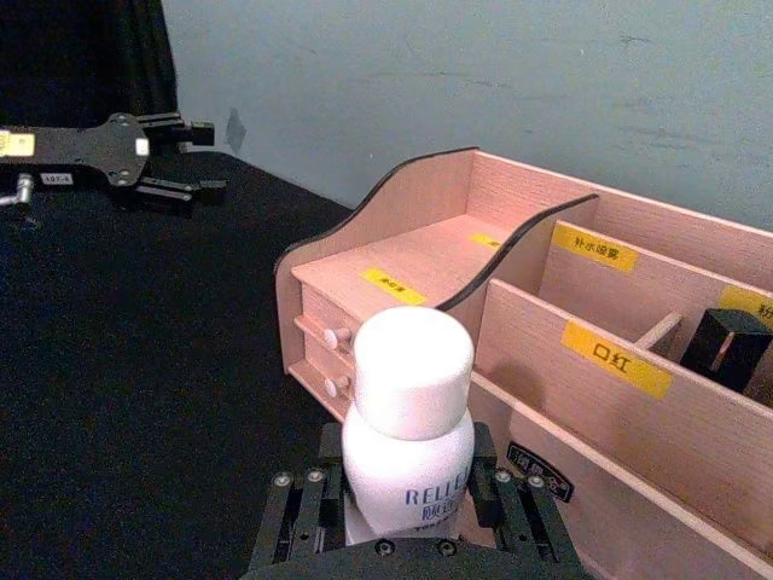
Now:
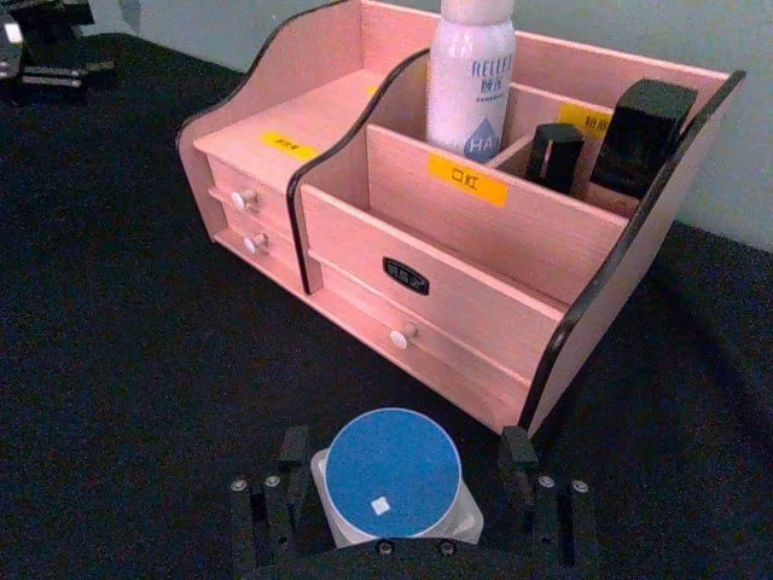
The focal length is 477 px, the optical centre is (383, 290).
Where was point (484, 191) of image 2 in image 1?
[637, 376]
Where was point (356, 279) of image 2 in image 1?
hidden
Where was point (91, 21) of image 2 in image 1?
[211, 143]
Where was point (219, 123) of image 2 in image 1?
[320, 253]
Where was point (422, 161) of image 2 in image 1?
[555, 328]
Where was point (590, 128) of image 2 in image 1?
[766, 319]
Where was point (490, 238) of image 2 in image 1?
[635, 431]
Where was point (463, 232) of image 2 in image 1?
[595, 416]
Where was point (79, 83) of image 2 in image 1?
[189, 197]
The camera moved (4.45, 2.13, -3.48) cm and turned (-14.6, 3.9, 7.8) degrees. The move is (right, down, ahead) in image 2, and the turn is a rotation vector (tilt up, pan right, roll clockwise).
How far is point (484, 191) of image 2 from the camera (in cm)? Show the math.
In image 1: (637, 376)
Lens distortion: small
With the camera's turn undone = (637, 376) rotated by (14.6, -3.9, -7.8) degrees = (597, 221)
Disparity in x = 597 - 484 = 113 px
Pixels from centre = 597 - 383 = 214 px
Depth = (focal length * move right - pixels from centre * move ahead) / disparity = (477 * 4.45 - 214 * (-3.48)) / 113 = (2122.65 - (-744.72)) / 113 = 2867.37 / 113 = 25.4 cm
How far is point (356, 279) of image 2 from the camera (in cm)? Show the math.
In image 1: hidden, so can't triangulate
Depth: about 27.9 cm
